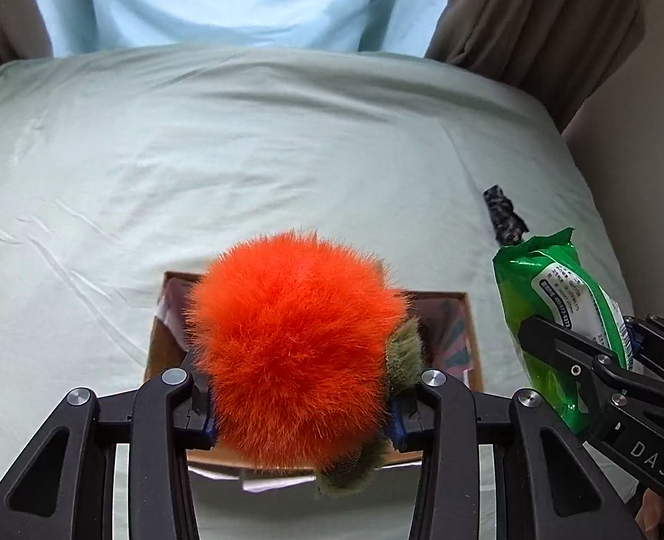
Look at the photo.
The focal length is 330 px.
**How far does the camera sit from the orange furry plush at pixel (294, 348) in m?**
0.075

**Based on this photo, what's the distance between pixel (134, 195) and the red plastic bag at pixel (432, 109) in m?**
Not in the image.

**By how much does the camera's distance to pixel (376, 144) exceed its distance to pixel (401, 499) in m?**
0.205

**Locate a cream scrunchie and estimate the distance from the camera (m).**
No cream scrunchie in view.

